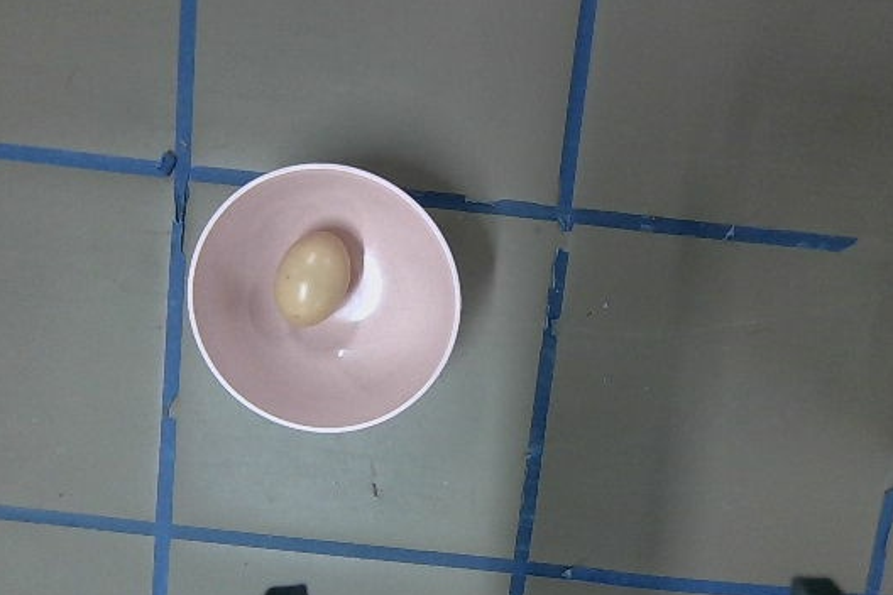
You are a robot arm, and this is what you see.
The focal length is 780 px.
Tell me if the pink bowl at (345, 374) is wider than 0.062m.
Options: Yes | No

Yes

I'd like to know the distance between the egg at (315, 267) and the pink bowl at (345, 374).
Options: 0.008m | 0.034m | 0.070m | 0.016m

0.070m

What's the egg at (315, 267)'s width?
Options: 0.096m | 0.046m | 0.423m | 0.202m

0.046m

